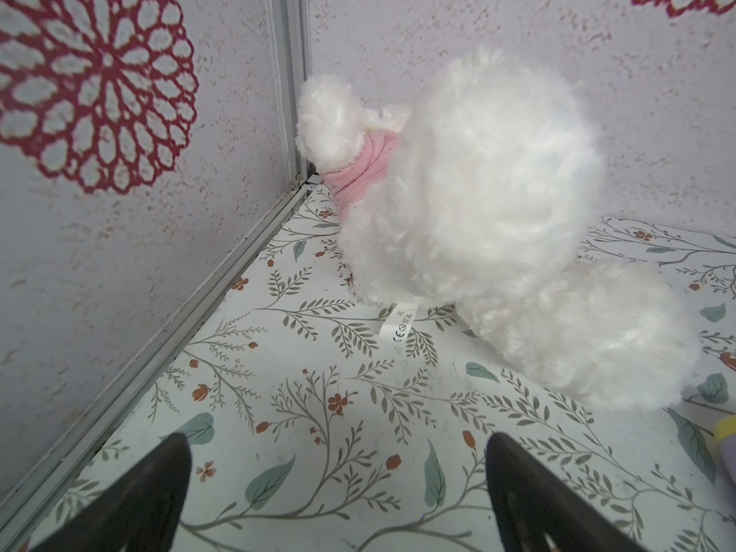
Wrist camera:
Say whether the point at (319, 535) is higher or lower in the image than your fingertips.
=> In the image, the point at (319, 535) appears lower than the fingertips.
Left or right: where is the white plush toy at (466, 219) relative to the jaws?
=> The answer is right.
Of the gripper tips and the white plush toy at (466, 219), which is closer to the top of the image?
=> The white plush toy at (466, 219) is nearer the top of the image than the gripper tips.
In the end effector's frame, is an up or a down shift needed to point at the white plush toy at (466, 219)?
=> Shift up.
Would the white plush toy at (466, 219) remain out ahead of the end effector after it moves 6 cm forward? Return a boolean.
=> false
